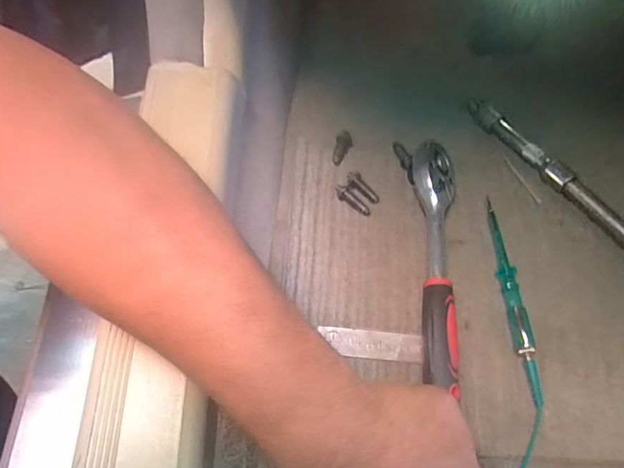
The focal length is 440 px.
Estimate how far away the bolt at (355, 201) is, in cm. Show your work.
Endpoints: (335, 189), (370, 212)
True span: about 3.9 cm
Span in the image = sqrt((370 - 335)^2 + (212 - 189)^2) = 42 px
Distance = focal length * true span / span in the image = 440 * 3.9 / 42 = 40.9 cm
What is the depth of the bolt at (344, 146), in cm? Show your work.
Endpoints: (347, 130), (336, 166)
True span: about 3.9 cm
Span in the image = sqrt((347 - 336)^2 + (166 - 130)^2) = 38 px
Distance = focal length * true span / span in the image = 440 * 3.9 / 38 = 45.2 cm
